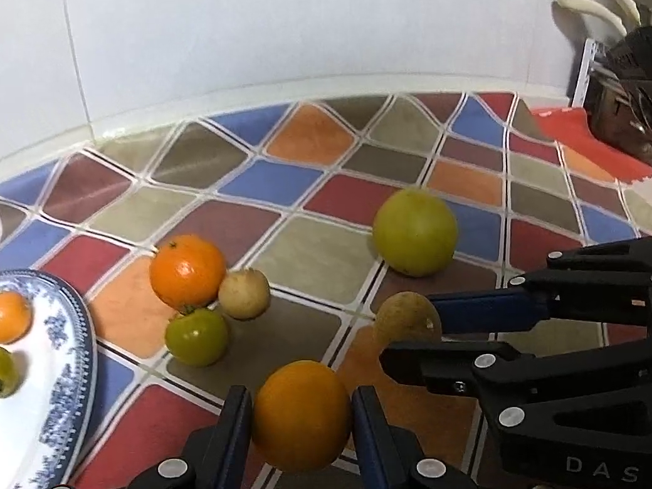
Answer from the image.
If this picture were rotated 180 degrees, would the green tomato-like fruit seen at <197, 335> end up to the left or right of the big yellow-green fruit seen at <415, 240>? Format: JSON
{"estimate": "right"}

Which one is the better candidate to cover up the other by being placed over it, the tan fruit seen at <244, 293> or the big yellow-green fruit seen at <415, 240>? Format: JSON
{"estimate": "the big yellow-green fruit"}

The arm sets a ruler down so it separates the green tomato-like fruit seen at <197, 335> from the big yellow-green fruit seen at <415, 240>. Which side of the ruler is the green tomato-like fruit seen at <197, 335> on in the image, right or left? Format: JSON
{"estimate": "left"}

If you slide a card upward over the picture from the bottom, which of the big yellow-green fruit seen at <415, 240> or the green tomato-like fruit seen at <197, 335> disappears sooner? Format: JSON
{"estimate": "the green tomato-like fruit"}

